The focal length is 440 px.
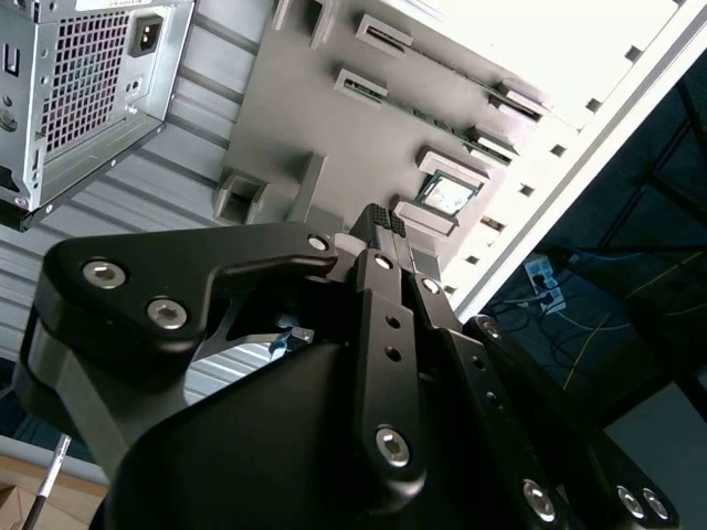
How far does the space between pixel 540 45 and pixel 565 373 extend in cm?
153.8

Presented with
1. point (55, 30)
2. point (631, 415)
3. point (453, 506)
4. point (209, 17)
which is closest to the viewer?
point (453, 506)

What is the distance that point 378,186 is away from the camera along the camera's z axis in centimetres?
36.7

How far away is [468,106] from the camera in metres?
0.328

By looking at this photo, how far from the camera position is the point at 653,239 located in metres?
1.267

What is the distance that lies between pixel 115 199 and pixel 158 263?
0.364 meters

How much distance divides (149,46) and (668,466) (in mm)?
1873

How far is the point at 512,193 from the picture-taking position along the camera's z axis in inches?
14.67

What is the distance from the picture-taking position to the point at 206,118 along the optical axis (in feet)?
1.146

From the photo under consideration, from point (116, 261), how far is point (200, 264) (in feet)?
0.049

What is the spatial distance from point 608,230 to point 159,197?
1267 millimetres

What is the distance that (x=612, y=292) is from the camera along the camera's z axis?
1372 millimetres

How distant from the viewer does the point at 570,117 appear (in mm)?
335

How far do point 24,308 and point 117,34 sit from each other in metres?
0.365

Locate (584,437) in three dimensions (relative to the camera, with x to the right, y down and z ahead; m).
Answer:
(0.049, 0.037, 0.091)

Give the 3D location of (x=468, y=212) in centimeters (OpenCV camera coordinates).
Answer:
(10.0, -4.3, 37.5)

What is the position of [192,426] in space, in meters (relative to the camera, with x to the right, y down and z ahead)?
(-0.022, 0.023, 0.061)

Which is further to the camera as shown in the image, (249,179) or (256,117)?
(249,179)

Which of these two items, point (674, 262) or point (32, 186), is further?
point (674, 262)

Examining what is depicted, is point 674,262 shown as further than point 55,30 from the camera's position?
Yes

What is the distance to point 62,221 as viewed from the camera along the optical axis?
0.409m

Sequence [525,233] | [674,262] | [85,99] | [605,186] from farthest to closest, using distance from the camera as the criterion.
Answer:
[674,262] → [605,186] → [525,233] → [85,99]

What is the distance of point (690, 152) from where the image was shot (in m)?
1.119
